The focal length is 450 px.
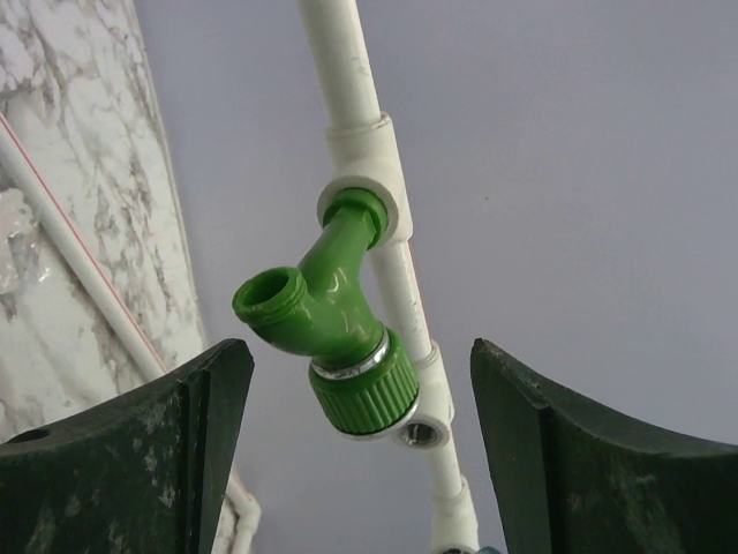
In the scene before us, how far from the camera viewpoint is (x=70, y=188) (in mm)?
526

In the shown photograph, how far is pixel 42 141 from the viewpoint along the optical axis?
49.7cm

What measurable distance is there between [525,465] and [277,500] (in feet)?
2.654

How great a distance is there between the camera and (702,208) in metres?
0.625

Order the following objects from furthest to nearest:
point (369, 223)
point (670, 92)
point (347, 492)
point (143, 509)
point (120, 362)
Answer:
point (347, 492)
point (670, 92)
point (120, 362)
point (369, 223)
point (143, 509)

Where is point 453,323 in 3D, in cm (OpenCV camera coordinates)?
(12.5, 6.7, 70.0)

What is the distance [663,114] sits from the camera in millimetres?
622

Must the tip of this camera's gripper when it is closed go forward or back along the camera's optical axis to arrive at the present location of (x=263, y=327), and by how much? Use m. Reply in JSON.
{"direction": "back", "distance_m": 0.027}

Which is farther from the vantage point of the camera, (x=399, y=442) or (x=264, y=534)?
(x=264, y=534)

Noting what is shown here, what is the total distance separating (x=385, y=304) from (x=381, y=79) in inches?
20.87

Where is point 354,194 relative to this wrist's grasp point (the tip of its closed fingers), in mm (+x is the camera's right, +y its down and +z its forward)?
(-2, -56, 45)

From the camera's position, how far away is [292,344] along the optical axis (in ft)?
0.427

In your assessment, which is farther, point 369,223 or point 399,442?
point 399,442

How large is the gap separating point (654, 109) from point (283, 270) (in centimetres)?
69.0

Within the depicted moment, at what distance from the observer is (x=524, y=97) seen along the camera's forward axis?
25.70 inches

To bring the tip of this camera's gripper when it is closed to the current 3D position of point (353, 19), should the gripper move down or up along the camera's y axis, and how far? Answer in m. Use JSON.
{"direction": "up", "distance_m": 0.132}

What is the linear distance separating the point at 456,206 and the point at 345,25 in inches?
20.12

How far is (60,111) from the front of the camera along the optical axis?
1.743 feet

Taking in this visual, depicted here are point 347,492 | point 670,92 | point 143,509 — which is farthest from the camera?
point 347,492

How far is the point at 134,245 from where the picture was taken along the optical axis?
2.036 feet

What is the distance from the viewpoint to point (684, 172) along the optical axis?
62.5 centimetres

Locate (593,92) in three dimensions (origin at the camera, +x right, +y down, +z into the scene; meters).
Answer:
(0.313, -0.266, 0.636)

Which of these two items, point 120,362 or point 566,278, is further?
point 566,278

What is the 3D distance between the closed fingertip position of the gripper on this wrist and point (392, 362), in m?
0.021

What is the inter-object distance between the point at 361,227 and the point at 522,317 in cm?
55.4

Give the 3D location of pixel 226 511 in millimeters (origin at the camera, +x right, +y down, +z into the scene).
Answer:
(-37, 58, 113)

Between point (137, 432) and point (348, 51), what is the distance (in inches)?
7.01
